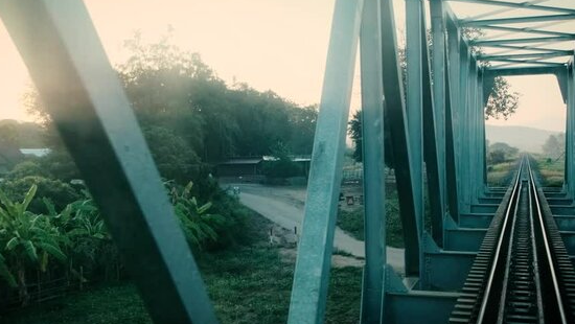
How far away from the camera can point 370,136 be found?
4.29 m

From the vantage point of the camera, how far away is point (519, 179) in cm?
3087

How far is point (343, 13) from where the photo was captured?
10.2ft

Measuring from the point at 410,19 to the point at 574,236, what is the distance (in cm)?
536

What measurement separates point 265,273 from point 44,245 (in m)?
6.11

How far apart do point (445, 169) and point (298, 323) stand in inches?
337

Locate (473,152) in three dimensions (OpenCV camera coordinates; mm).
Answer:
(6258, -336, 18532)

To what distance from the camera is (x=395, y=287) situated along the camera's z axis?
16.4ft

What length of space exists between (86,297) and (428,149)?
30.9 feet

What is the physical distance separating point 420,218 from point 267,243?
16.6 meters

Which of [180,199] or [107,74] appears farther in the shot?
[180,199]

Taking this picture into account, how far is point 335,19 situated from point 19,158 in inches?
2022

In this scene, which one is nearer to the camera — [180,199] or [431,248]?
[431,248]

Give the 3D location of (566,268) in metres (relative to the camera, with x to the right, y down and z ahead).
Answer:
(3.56, 1.36, 7.07)

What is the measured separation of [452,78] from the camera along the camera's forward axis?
41.8 ft

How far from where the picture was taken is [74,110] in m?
1.25

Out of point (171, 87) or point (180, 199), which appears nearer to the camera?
point (180, 199)

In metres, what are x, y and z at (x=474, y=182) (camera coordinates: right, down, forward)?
(6.23, 0.68, 18.37)

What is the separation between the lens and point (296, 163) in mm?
49814

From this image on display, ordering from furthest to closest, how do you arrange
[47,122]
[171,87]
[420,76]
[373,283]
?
[171,87], [47,122], [420,76], [373,283]

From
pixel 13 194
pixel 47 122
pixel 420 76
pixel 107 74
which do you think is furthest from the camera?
pixel 47 122

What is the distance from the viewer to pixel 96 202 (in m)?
1.38

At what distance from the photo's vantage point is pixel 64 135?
1263mm
